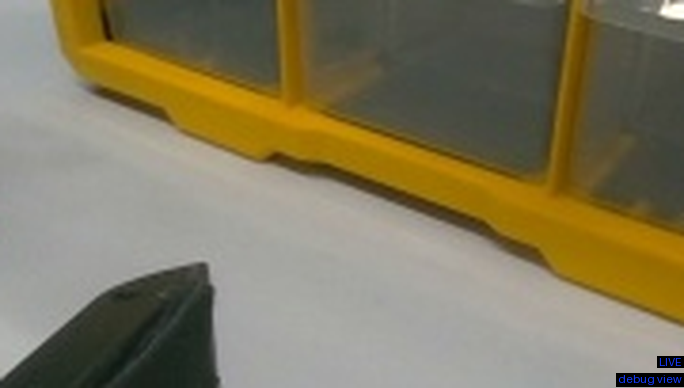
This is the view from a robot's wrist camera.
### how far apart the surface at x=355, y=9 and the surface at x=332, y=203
74mm

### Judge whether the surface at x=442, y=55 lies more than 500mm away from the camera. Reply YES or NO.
NO

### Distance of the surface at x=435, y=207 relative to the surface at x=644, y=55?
108mm

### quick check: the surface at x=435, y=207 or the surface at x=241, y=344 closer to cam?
the surface at x=241, y=344

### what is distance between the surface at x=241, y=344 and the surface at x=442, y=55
122mm

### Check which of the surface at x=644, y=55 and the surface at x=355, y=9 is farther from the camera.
the surface at x=355, y=9

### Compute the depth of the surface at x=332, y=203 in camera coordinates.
332mm

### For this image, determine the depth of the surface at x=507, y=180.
294mm

